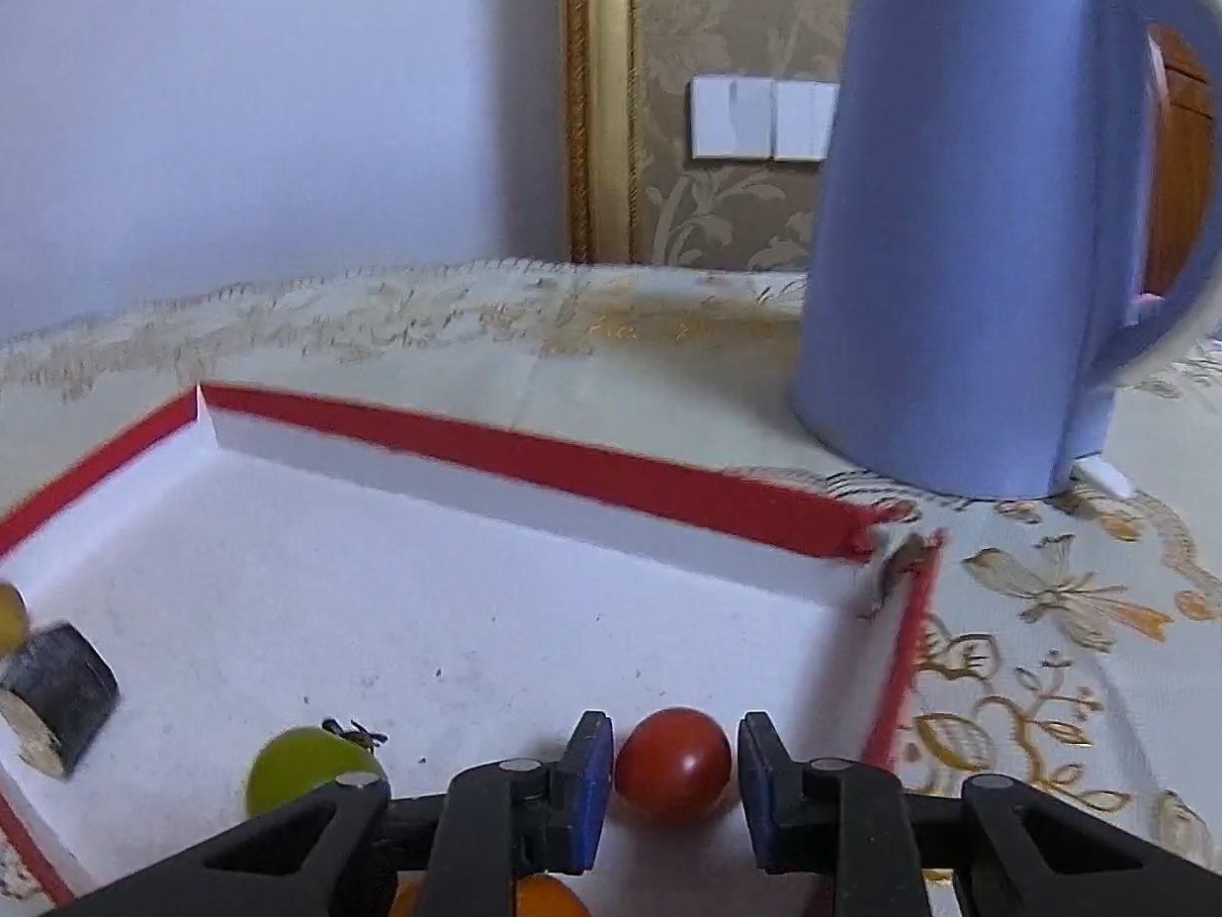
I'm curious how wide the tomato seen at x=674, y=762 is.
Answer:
2.3cm
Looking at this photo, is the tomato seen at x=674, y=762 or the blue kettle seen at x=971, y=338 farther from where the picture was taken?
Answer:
the blue kettle
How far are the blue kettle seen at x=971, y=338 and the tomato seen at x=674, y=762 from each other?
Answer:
18.8cm
